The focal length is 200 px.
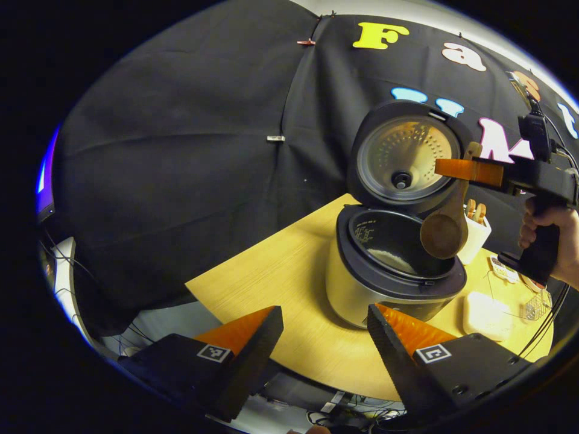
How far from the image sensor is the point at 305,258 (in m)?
0.446

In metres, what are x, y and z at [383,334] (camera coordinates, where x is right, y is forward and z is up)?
(0.054, 0.087, -0.084)

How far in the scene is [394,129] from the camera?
0.252 metres

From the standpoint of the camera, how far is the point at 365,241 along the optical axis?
0.395 m

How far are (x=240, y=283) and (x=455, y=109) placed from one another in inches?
40.26

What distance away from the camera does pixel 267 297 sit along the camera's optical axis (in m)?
0.333

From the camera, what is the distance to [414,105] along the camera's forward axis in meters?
0.197

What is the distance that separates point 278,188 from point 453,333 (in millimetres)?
1006

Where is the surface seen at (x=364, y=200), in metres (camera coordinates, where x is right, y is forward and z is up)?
(0.151, 0.366, 0.039)

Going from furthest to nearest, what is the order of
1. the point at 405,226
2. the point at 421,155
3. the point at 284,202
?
the point at 284,202, the point at 405,226, the point at 421,155

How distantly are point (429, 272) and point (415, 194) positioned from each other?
0.604 feet

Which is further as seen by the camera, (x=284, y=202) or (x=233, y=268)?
(x=284, y=202)

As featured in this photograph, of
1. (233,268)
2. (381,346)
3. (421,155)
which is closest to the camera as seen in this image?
(381,346)

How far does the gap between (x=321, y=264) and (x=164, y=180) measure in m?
0.601

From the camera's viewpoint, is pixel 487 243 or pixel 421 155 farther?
pixel 487 243

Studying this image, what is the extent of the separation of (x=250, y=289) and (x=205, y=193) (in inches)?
21.00

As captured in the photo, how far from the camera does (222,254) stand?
0.921 metres

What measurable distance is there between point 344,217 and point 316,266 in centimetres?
16.2

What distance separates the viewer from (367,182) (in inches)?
13.49

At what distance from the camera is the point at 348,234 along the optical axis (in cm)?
28.1

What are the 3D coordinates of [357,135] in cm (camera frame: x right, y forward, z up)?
(10.8, 27.9, 15.5)

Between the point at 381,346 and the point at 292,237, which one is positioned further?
the point at 292,237

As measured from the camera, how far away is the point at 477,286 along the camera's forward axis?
31.9 centimetres
